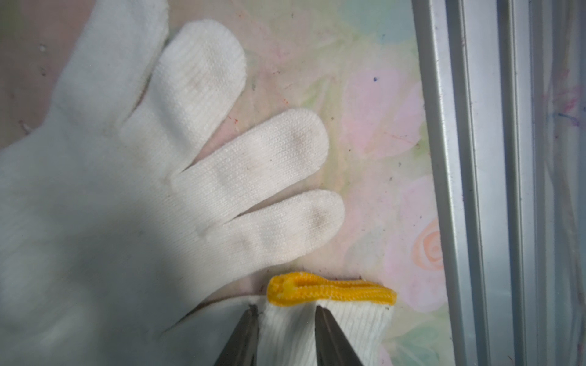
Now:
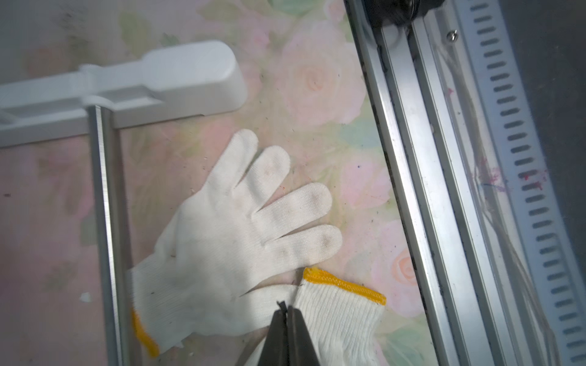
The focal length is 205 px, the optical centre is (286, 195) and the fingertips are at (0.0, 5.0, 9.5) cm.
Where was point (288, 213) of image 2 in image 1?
[248, 170]
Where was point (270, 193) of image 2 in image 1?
[207, 131]
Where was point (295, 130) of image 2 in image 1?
out of view
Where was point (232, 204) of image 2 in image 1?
[124, 157]
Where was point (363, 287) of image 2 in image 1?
[367, 287]
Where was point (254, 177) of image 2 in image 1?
[166, 94]
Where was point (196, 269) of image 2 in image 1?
[62, 294]
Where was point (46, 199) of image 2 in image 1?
out of view
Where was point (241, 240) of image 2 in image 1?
[155, 230]
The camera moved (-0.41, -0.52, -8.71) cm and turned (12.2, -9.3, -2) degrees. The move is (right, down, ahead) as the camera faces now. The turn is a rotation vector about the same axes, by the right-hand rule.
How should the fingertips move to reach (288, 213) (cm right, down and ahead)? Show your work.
Same point in image 1: (248, 170)
Lens distortion: small
With the camera's turn undone = (248, 170) rotated by (-12.2, 9.3, 2) degrees = (282, 213)
Disparity in x = 282 − 288 = -6 px, too small to triangulate
Depth by eye ≈ 18.3 cm
Right of the camera ≈ 0.2 cm
Down from the camera ≈ 1.4 cm
From the fingertips = (right, down, depth) − fingertips = (0.2, 1.4, 18.3) − (0.0, 5.0, 9.5) = (0.2, -3.6, 8.8) cm
Between the fingers? no
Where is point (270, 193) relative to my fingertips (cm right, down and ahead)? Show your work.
Same point in image 1: (207, 131)
Lens distortion: small
With the camera's turn undone = (207, 131) rotated by (-12.2, 9.3, 2) degrees = (247, 177)
Disparity in x = 247 − 270 = -23 px
Pixels from centre = 247 − 286 = -39 px
Depth = (focal length × move right − pixels from centre × move ahead) / disparity = (205 × (-0.41) − (-39) × (-8.71)) / (-23) = (-84.05 − 339.69) / (-23) = -423.74 / (-23) = 18.4 cm
Right of the camera = (x − centre x) × depth / focal length = (270 − 286) × 18.4 / 205 = -1.4 cm
Down from the camera = (y − centre y) × depth / focal length = (193 − 195) × 18.4 / 205 = -0.2 cm
From the fingertips = (right, down, depth) − fingertips = (-1.4, -0.2, 18.4) − (0.0, 5.0, 9.5) = (-1.4, -5.2, 8.9) cm
Between the fingers? no
